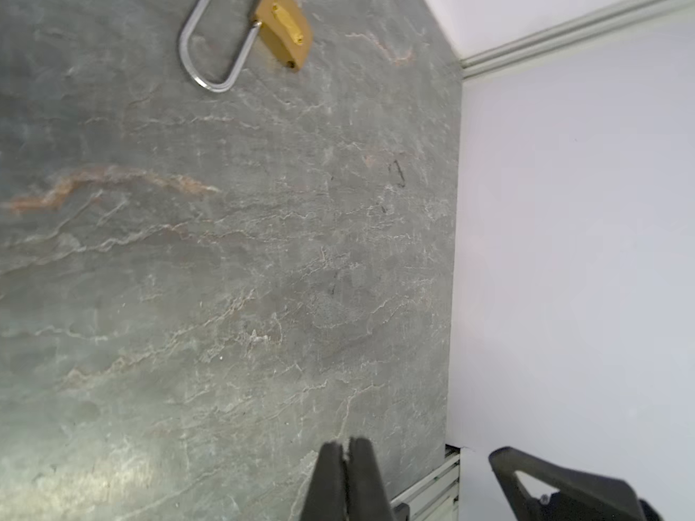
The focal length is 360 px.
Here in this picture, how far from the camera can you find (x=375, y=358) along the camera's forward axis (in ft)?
1.476

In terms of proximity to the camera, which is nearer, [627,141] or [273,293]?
[273,293]

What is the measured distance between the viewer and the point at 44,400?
186 mm

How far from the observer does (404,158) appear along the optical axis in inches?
20.42

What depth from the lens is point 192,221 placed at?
0.256 meters

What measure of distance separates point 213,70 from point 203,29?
0.087ft

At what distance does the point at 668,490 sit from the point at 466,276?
1.324 feet

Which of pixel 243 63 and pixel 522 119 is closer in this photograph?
pixel 243 63

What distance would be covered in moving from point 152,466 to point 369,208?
0.323 metres

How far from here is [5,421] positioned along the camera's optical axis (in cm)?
17.4

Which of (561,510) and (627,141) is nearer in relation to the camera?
(561,510)

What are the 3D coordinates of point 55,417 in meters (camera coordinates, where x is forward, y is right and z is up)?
(0.190, -0.159, -0.080)

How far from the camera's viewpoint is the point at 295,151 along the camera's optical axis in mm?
340

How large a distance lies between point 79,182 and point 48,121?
3.2 centimetres

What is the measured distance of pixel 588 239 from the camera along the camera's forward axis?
2.008 ft

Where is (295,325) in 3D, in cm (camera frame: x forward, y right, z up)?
(33.9, -5.0, -5.7)

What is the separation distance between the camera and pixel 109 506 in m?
0.210

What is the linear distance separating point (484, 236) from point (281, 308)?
1.664 feet

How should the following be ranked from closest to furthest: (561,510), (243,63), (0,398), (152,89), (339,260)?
(0,398) < (561,510) < (152,89) < (243,63) < (339,260)

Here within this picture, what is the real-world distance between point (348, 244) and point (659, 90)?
0.584 m

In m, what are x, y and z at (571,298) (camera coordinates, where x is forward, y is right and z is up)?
(0.613, 0.377, -0.059)

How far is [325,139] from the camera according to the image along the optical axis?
37.7cm

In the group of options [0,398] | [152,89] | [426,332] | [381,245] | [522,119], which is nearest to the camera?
[0,398]
